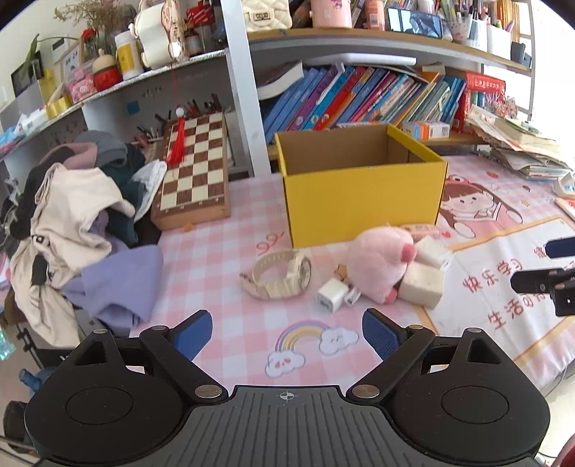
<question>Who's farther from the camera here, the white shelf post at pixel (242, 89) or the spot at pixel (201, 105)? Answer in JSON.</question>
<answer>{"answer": "spot at pixel (201, 105)"}</answer>
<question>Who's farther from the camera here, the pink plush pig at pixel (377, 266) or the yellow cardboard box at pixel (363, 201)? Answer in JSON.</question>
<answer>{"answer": "yellow cardboard box"}</answer>
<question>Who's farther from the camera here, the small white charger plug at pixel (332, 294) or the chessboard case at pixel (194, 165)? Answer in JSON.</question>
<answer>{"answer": "chessboard case"}</answer>
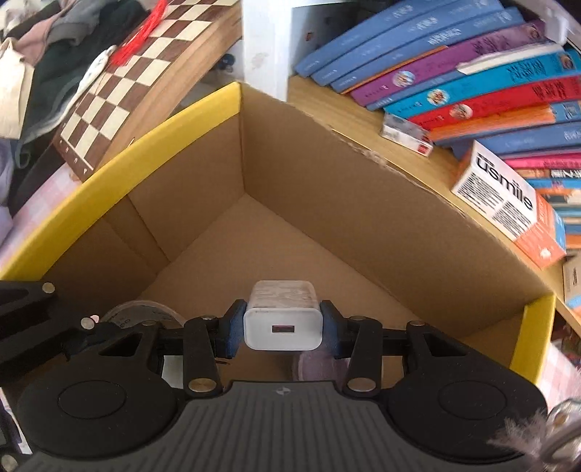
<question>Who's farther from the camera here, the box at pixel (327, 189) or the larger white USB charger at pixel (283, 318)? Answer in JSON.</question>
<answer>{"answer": "box"}</answer>
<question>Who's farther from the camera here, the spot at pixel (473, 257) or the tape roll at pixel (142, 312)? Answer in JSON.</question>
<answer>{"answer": "tape roll at pixel (142, 312)"}</answer>
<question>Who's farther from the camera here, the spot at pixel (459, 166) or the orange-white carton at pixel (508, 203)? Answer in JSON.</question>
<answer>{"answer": "spot at pixel (459, 166)"}</answer>
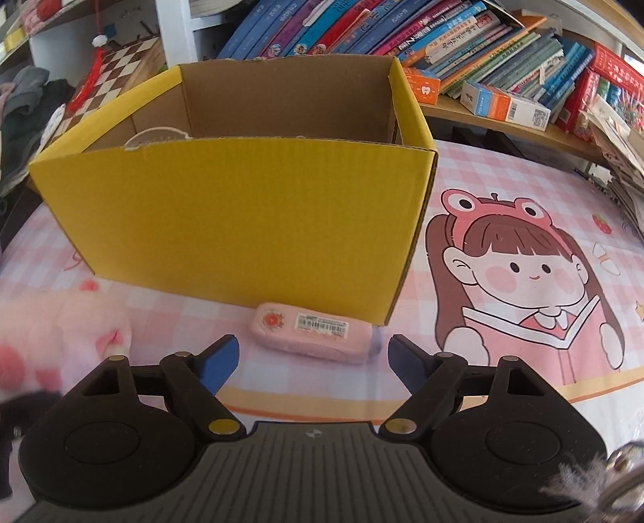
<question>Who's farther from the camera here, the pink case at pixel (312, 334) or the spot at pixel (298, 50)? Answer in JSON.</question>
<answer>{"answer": "spot at pixel (298, 50)"}</answer>
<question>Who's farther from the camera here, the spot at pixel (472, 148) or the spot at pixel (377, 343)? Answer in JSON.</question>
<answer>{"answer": "spot at pixel (472, 148)"}</answer>
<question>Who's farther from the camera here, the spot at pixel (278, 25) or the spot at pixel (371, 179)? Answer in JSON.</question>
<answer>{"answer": "spot at pixel (278, 25)"}</answer>
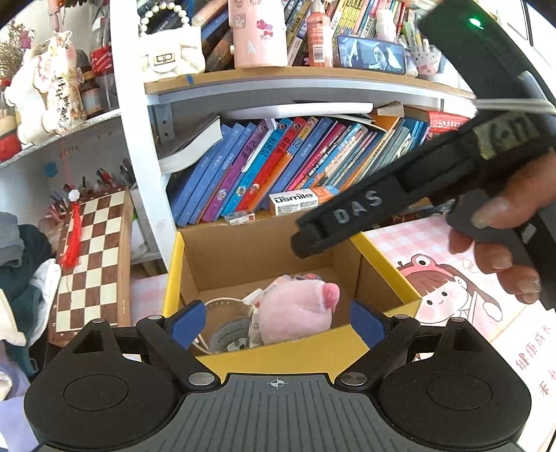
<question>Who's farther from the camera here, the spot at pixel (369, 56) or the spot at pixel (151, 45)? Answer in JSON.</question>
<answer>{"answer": "spot at pixel (369, 56)"}</answer>
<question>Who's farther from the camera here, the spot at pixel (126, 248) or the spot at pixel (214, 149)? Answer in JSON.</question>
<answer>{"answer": "spot at pixel (214, 149)"}</answer>
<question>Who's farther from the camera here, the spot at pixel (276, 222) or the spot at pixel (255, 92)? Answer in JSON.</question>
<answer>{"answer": "spot at pixel (255, 92)"}</answer>
